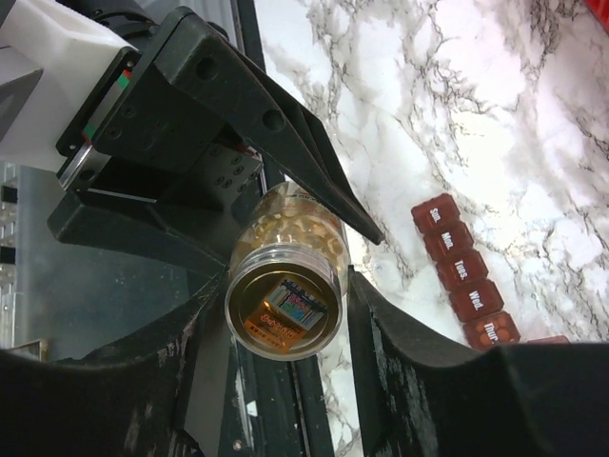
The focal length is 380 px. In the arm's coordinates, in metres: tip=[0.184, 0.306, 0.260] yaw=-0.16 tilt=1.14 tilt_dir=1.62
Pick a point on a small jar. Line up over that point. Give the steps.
Small jar: pixel (290, 254)
Where the gripper would land: (403, 300)
Gap right in the image ≈ 0.012 m (as if seen from straight overhead; perspective puts the point's pixel left of the landing spot)
Gap up in the image ≈ 0.005 m
Image right, in the arm's axes = (cos(yaw), sin(yaw)) = (cos(-0.16), sin(-0.16)) = (0.987, -0.159)
Image up, in the arm's axes = (-sin(yaw), cos(yaw)) = (0.159, 0.987)
Move = gap right · image right + gap up · image up = 0.012 · (0.987, -0.159) + 0.005 · (0.159, 0.987) = (0.013, 0.003) m
Goal = tip + move = (0.184, 0.306) + (0.013, 0.003) = (0.197, 0.309) m
Distance to move = √(0.013² + 0.003²) = 0.013 m
Lined up to begin with (within 0.02 m)? 0.013 < 0.02, so yes
